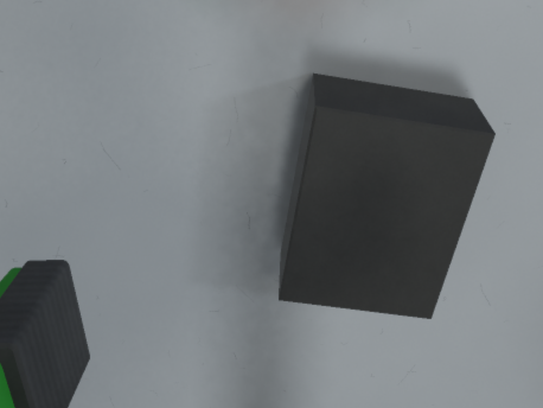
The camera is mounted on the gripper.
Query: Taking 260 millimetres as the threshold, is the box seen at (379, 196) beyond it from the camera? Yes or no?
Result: no
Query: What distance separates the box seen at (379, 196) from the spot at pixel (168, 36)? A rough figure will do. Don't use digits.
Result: eighty-seven millimetres
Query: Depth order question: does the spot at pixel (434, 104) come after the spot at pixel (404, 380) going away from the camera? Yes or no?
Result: no
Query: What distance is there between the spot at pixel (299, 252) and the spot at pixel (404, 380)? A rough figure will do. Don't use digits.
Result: one hundred nine millimetres
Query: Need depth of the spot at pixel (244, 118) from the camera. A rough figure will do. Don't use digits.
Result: two hundred twenty-three millimetres
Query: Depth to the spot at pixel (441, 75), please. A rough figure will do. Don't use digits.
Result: two hundred twelve millimetres
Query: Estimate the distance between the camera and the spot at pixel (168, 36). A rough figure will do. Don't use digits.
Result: two hundred nine millimetres
